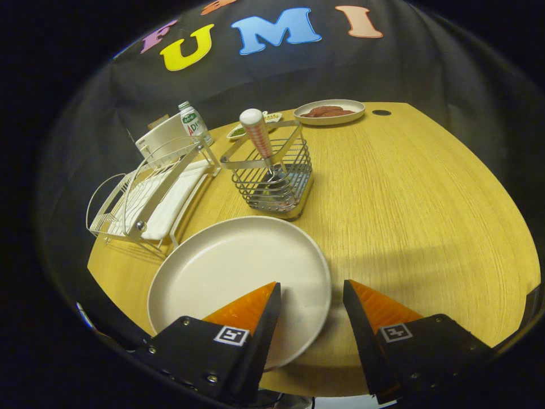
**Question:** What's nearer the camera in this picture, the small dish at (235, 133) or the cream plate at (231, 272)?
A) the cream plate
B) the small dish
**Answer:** A

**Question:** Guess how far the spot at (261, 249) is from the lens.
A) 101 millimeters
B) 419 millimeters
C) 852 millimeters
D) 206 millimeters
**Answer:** D

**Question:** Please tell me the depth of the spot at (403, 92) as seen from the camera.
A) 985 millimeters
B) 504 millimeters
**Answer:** B

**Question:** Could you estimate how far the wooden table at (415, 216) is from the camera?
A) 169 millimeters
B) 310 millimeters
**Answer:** A

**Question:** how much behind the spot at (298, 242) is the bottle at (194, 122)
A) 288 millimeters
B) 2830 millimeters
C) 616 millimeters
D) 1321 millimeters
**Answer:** A

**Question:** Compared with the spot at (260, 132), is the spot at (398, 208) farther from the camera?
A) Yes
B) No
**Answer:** A

